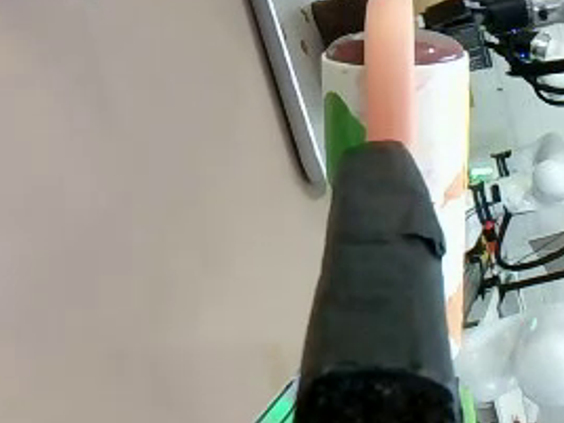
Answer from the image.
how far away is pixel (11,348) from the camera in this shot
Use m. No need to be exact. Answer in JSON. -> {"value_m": 0.39}
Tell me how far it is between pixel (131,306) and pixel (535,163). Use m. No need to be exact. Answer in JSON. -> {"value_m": 1.90}
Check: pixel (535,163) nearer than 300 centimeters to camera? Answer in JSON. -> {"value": true}
